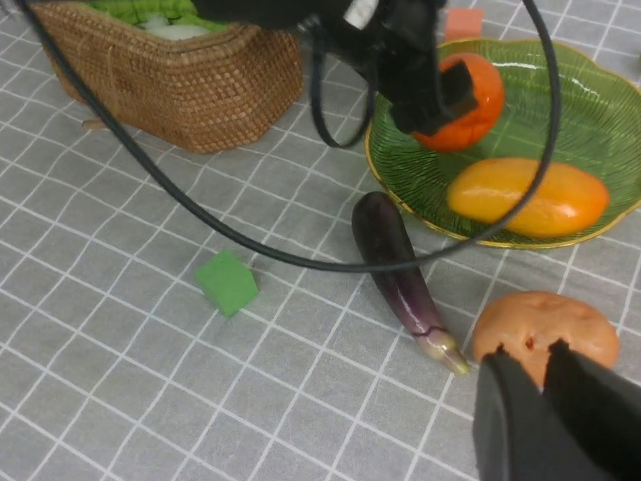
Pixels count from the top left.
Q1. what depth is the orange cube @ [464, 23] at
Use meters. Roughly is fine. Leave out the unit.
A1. 0.61

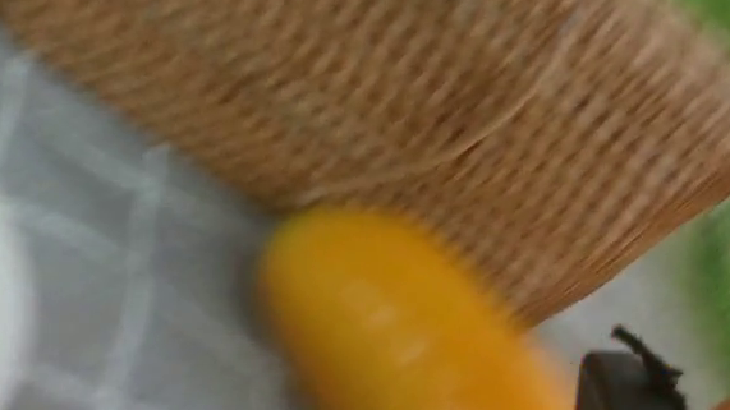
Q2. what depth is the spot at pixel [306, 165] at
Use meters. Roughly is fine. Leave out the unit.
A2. 0.33

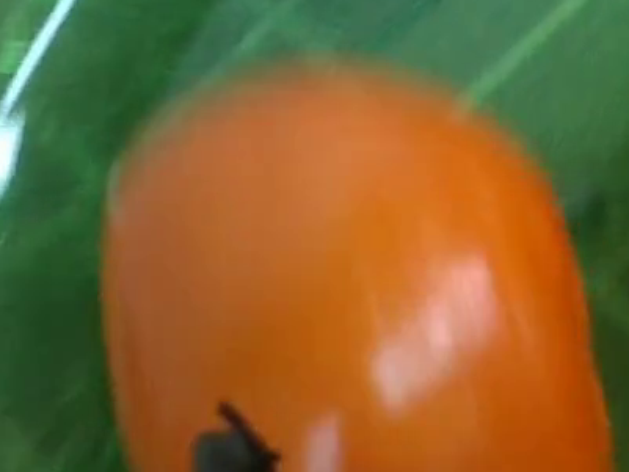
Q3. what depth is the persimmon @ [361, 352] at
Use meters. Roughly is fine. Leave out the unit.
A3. 0.15

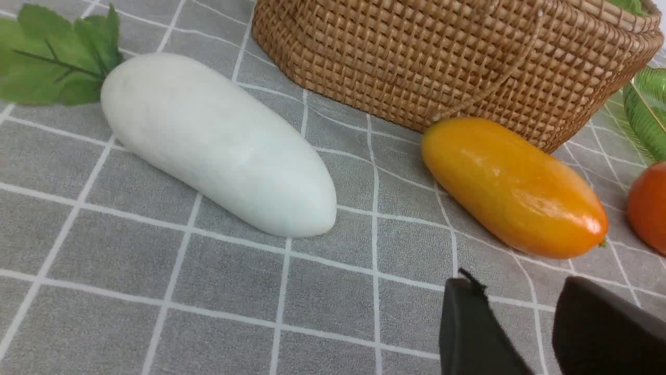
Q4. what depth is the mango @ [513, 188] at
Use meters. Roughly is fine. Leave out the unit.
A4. 0.26

